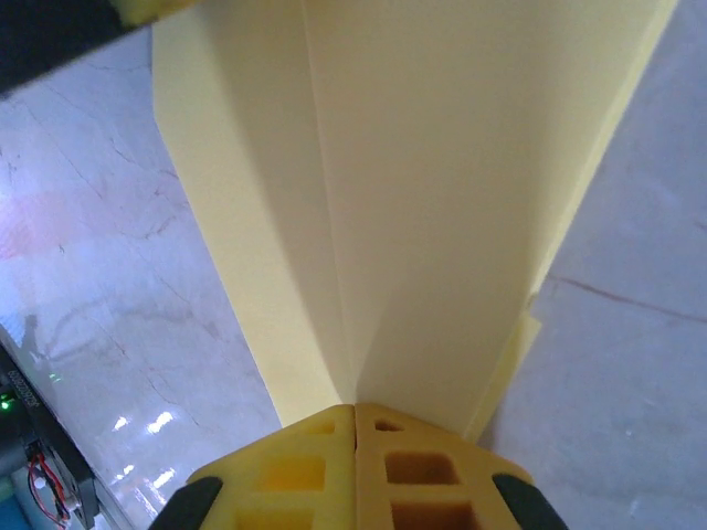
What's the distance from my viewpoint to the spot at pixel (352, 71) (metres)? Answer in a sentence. Relative to the camera, the spot at pixel (352, 71) sits at a depth of 0.069 m.
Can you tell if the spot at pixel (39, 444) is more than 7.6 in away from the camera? yes
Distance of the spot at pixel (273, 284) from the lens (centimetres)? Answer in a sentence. The depth of the spot at pixel (273, 284) is 9.9 cm.
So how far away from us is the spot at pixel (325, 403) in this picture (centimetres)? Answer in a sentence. The estimated depth of the spot at pixel (325, 403) from the camera is 10.1 cm.
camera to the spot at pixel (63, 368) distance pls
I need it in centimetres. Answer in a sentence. The spot at pixel (63, 368) appears at a camera distance of 25.1 cm.
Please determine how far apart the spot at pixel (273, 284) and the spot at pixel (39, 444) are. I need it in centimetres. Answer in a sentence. distance from the spot at pixel (273, 284) to the spot at pixel (39, 444) is roughly 34.4 cm
